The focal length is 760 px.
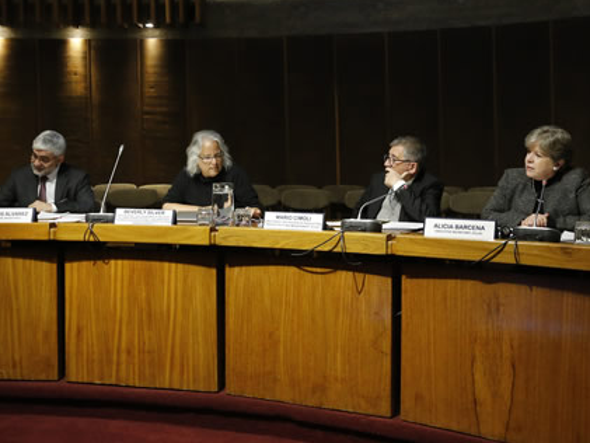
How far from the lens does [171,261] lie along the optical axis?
2.72 metres

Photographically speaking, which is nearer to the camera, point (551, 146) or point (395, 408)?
point (395, 408)

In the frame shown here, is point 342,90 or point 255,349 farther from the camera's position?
point 342,90

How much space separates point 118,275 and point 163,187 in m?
4.43

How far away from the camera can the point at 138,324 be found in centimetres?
275

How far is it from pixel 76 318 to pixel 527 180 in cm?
199

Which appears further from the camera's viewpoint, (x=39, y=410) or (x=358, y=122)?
(x=358, y=122)

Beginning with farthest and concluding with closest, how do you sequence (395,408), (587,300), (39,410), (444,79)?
(444,79), (39,410), (395,408), (587,300)

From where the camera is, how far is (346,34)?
7219mm

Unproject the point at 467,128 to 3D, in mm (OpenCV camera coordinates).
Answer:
(1598, -864, 6930)

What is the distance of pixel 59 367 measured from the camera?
2876 millimetres

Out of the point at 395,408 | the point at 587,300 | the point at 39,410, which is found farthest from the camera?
the point at 39,410

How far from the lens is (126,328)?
109 inches

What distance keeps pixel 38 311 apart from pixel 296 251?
41.2 inches

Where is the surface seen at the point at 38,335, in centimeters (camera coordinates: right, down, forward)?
(-95, 43, 287)

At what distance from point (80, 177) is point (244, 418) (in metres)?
2.05

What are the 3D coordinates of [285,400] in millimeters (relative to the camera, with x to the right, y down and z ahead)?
(-32, 604, 2554)

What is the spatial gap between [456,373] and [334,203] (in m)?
5.06

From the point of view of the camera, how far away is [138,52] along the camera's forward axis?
7556 mm

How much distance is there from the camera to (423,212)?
3.53 metres

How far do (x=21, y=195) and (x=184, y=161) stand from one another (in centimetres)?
347

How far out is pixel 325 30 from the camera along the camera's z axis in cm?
729

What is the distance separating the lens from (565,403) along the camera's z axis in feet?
6.53
